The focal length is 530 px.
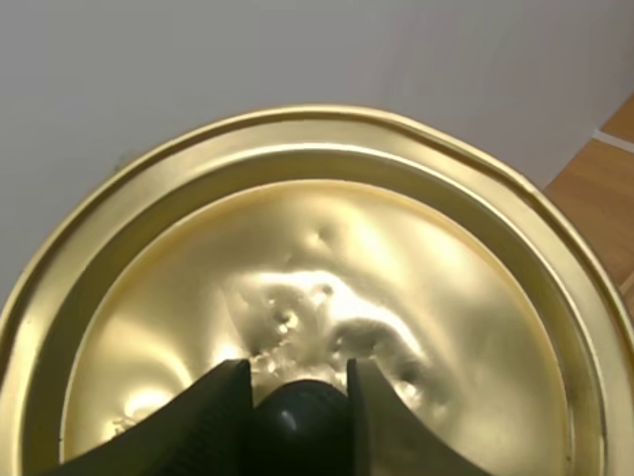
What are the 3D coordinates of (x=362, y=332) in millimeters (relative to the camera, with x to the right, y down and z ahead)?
(12, 25, 141)

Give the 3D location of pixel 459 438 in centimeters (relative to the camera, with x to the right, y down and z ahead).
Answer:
(3.7, 5.2, 13.4)

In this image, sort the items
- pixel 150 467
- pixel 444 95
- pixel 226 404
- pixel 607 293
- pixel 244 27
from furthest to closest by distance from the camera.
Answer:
pixel 444 95, pixel 244 27, pixel 607 293, pixel 226 404, pixel 150 467

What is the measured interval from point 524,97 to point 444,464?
50.5 cm

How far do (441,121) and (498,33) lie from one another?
0.09m

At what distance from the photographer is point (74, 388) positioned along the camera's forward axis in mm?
147

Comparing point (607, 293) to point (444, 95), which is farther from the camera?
point (444, 95)

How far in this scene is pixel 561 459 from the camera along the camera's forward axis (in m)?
0.13

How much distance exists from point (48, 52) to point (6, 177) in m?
0.07

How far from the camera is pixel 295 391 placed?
4.65 inches

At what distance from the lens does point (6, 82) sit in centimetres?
27.0

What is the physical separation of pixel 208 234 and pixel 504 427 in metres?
0.09

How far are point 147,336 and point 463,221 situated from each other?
91 mm

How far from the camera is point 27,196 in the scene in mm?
303

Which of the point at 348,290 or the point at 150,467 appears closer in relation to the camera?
the point at 150,467

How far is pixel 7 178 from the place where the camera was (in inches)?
11.53

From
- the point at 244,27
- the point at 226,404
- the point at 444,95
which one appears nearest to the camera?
the point at 226,404

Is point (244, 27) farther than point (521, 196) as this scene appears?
Yes

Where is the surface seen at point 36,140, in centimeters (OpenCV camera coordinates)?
(-14.9, -5.2, 29.1)

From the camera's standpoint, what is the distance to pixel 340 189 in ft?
0.49

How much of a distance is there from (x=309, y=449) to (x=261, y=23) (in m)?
0.28

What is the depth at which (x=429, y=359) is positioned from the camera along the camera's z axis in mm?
138

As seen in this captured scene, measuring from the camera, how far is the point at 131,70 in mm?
301
